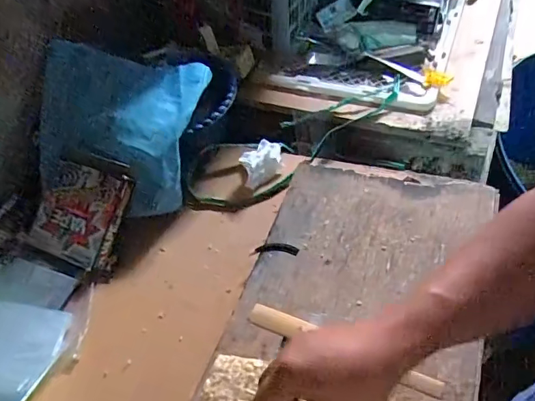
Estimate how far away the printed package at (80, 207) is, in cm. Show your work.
Edges: (103, 157), (68, 263)
Physical size ~ 16.1 cm
Apparent size = sqrt((103 - 68)**2 + (263 - 157)**2) = 112 px
Focal length ~ 450 px
Depth = focal length * physical size / apparent size = 450 * 16.1 / 112 = 64.7 cm
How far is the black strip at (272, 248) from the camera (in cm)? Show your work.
Edges: (255, 248), (299, 250)
Physical size ~ 6.2 cm
Apparent size = sqrt((299 - 255)**2 + (250 - 248)**2) = 44 px
Depth = focal length * physical size / apparent size = 450 * 6.2 / 44 = 63.4 cm
